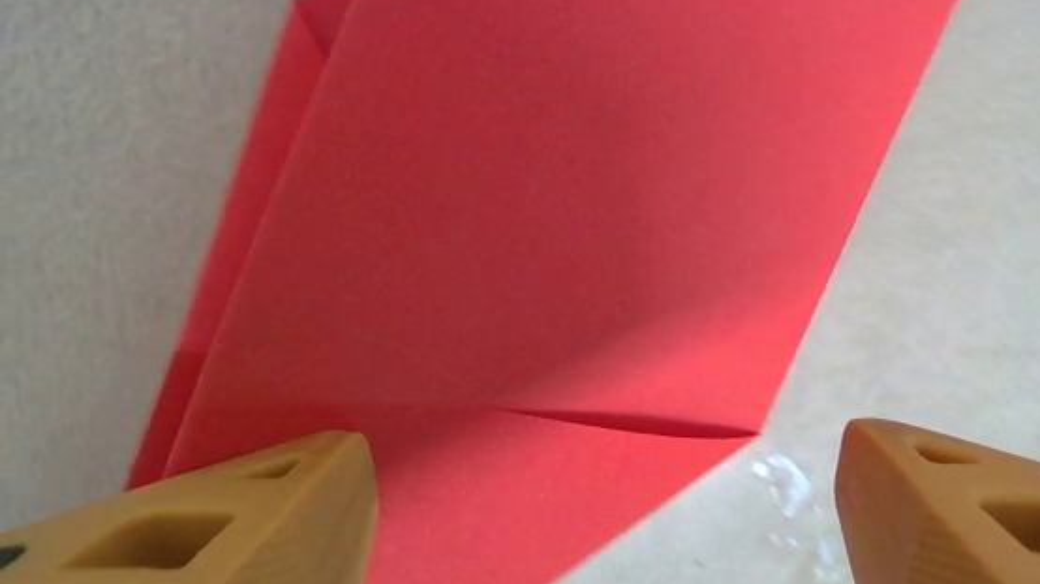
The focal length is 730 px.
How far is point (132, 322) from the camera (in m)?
0.095
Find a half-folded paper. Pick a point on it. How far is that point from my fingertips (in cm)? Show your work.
Where the fingertips would meet: pixel (599, 455), depth ≈ 9.4 cm
Half-folded paper: pixel (601, 119), depth ≈ 10.7 cm
Forward = object depth - fingertip depth = 10.7 - 9.4 = 1.3 cm
Right of the fingertips ≈ 0.0 cm
Down from the fingertips ≈ -4.4 cm
Straight-line distance = √(forward² + right² + down²) = √(1.3² + 0.0² + (-4.4)²) = 4.6 cm
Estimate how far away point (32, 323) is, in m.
0.091
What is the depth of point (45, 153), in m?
0.089
